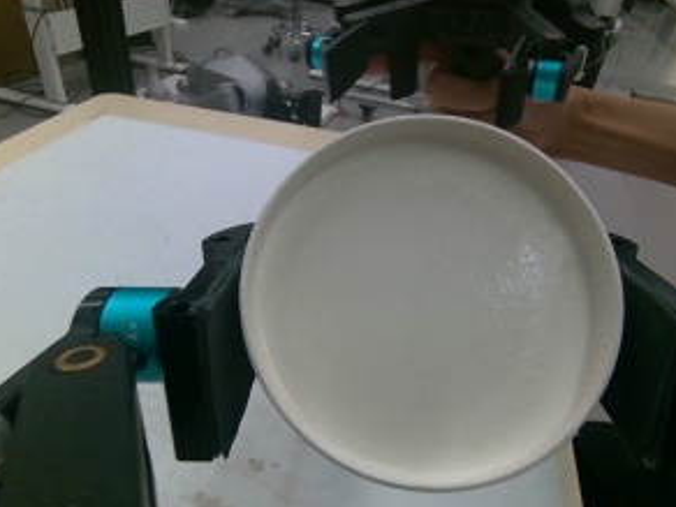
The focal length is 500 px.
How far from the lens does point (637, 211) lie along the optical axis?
1715 mm

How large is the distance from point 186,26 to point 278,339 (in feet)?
12.186

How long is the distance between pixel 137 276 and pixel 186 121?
31.0cm

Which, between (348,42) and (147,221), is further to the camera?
(147,221)

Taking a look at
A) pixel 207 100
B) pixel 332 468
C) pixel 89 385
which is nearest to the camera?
pixel 89 385

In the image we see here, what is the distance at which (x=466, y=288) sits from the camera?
0.248 feet

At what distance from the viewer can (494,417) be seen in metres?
0.072

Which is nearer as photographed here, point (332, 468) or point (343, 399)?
point (343, 399)

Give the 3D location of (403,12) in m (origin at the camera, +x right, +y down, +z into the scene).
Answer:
(0.032, -0.117, 0.243)

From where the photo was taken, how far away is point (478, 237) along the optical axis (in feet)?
0.251

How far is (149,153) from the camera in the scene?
54.4 centimetres

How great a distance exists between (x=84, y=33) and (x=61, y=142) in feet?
3.012

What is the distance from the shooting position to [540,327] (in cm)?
7.3

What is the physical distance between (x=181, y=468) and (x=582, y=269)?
24.6 centimetres

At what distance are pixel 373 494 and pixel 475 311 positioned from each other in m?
0.217

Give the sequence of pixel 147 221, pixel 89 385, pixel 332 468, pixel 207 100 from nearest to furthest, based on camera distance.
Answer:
pixel 89 385, pixel 332 468, pixel 147 221, pixel 207 100

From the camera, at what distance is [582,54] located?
0.673 feet

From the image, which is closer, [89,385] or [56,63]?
[89,385]

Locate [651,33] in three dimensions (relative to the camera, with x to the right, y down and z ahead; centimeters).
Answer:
(233.1, -163.5, 357.0)

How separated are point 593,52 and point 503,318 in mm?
189

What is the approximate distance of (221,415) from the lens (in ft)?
0.259

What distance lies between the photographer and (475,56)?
0.262 meters

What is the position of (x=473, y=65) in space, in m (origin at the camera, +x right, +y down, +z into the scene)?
(0.073, -0.101, 0.265)
